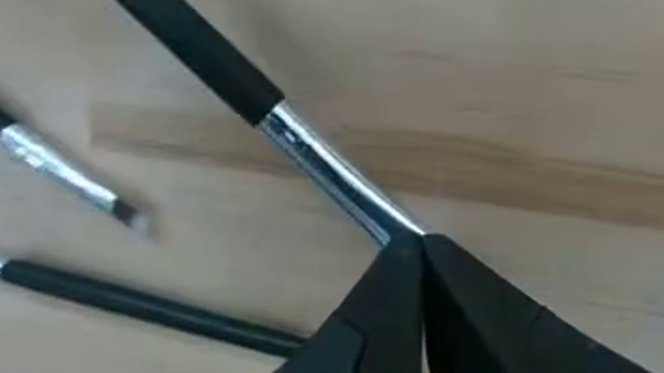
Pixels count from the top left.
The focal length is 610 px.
[request] Report the depth value at the brush at x=181, y=44. (in millimeters) Answer in JSON.
[reply] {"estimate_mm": 106}
